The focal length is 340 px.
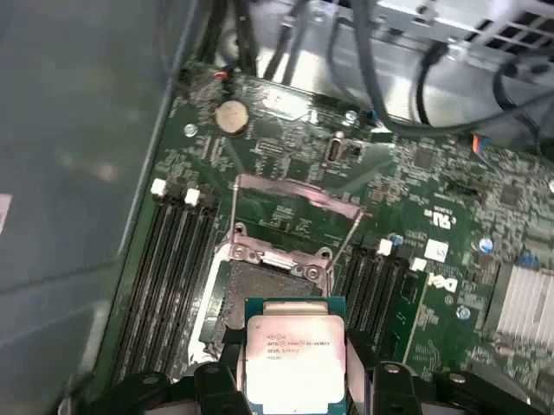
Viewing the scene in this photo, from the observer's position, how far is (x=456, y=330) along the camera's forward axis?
0.213 m

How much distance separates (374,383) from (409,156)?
0.504 ft

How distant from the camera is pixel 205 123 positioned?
218 millimetres

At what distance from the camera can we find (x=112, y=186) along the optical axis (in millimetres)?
180

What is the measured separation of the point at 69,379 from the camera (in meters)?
0.198

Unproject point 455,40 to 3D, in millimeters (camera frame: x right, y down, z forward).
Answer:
(118, -113, 223)

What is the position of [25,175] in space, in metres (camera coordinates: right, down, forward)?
(-0.087, -0.013, 0.118)

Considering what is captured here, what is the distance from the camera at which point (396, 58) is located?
23.1cm

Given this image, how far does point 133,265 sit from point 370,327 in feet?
0.500

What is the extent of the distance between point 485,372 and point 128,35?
0.242 meters

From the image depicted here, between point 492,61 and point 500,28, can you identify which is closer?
point 500,28

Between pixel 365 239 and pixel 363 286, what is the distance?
0.034 m

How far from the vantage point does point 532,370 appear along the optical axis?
21.2 cm

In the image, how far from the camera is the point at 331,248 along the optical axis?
21.5cm

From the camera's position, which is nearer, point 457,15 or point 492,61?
point 457,15

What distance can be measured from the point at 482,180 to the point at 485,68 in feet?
0.267

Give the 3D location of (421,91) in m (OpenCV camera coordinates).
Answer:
(0.094, -0.079, 0.220)

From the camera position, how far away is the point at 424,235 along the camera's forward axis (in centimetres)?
21.5

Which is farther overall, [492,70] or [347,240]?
[492,70]

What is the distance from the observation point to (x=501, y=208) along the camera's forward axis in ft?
0.704

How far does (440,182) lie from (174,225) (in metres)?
0.168
